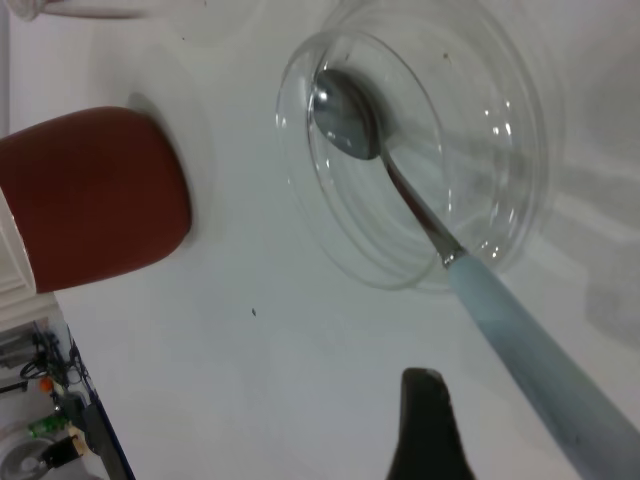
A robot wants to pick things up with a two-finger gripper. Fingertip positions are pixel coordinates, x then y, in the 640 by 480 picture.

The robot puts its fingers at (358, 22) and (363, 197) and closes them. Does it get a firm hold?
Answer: Yes

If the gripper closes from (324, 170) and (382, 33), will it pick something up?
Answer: Yes

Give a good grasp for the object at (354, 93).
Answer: [[328, 29], [372, 193]]

